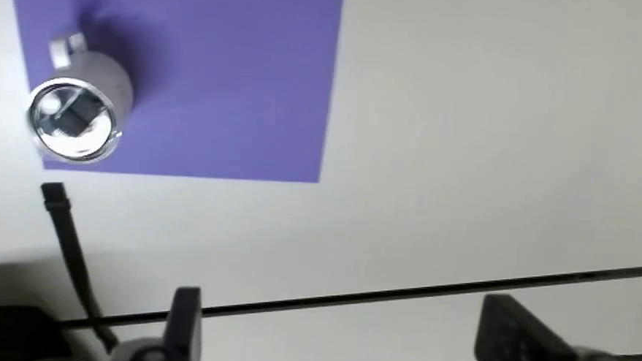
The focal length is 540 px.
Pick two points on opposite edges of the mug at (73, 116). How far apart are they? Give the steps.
Real size ≈ 11.5 cm
Edges: (58, 158), (99, 52)
Apparent size = √((99 - 58)² + (158 - 52)²) = 114 px
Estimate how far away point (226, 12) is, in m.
0.537
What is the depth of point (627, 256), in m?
0.724
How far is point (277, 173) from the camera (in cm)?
64.1
